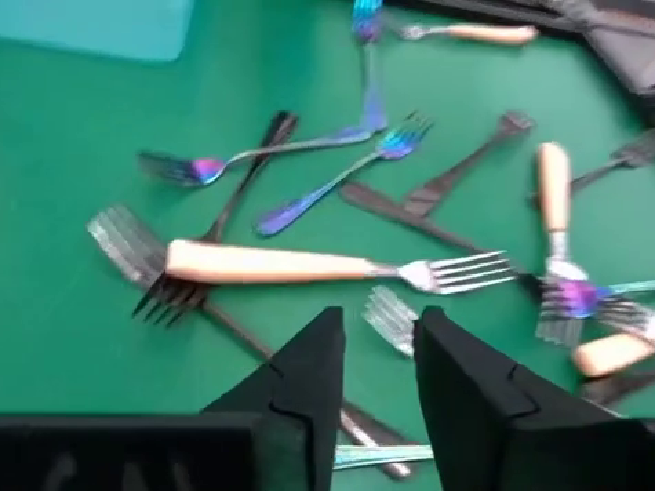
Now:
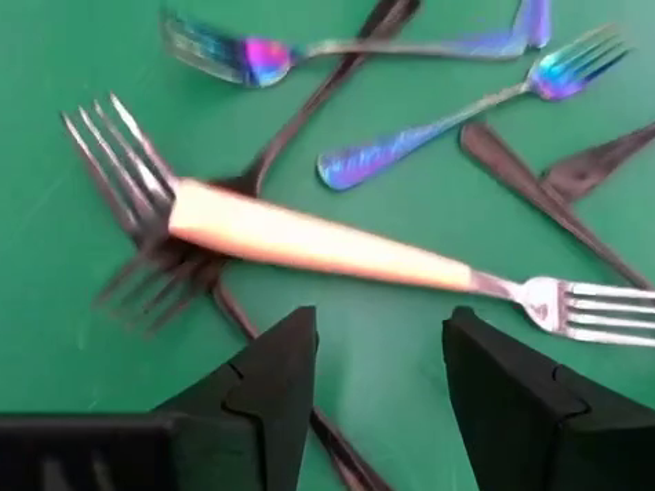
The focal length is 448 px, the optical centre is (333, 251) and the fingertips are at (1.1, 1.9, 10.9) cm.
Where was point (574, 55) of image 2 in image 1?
[403, 131]
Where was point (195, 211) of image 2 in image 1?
[183, 256]
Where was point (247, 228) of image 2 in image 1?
[219, 261]
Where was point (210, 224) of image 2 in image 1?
[194, 261]
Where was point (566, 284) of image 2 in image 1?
[432, 263]
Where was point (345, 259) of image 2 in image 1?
[284, 267]
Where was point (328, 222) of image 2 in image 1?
[271, 249]
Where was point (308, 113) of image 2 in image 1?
[239, 194]
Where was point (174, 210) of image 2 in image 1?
[169, 259]
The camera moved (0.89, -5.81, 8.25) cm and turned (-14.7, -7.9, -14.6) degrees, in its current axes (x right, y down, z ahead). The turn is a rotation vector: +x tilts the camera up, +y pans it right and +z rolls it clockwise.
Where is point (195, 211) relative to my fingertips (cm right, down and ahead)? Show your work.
Same point in image 1: (183, 256)
Lens distortion: small
Without the rotation = (183, 256) rotated by (14.7, 7.9, 14.6) degrees = (262, 111)
Disparity in y = 111 − 211 = -100 px
Pixels from centre = 111 − 251 = -140 px
Depth = (focal length × move down − pixels from centre × move ahead) / disparity = (448 × (-5.81) − (-140) × 8.25) / (-100) = (-2602.88 − (-1155)) / (-100) = -1447.88 / (-100) = 14.5 cm
Right of the camera = (x − centre x) × depth / focal length = (195 − 333) × 14.5 / 448 = -4.5 cm
Down from the camera = (y − centre y) × depth / focal length = (211 − 251) × 14.5 / 448 = -1.3 cm
Offset = (right, down, depth) − fingertips = (-4.5, -1.3, 14.5) − (1.1, 1.9, 10.9) = (-5.6, -3.2, 3.6) cm
Between the fingers? no
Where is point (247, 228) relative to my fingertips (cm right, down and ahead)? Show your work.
Same point in image 1: (219, 261)
Lens distortion: small
Without the rotation = (219, 261) rotated by (14.7, 7.9, 14.6) degrees = (296, 124)
Disparity in y = 124 − 228 = -104 px
Pixels from centre = 124 − 251 = -127 px
Depth = (focal length × move down − pixels from centre × move ahead) / disparity = (448 × (-5.81) − (-127) × 8.25) / (-104) = (-2602.88 − (-1047.75)) / (-104) = -1555.13 / (-104) = 15.0 cm
Right of the camera = (x − centre x) × depth / focal length = (247 − 333) × 15.0 / 448 = -2.9 cm
Down from the camera = (y − centre y) × depth / focal length = (228 − 251) × 15.0 / 448 = -0.8 cm
Offset = (right, down, depth) − fingertips = (-2.9, -0.8, 15.0) − (1.1, 1.9, 10.9) = (-4.0, -2.7, 4.1) cm
Between the fingers? no
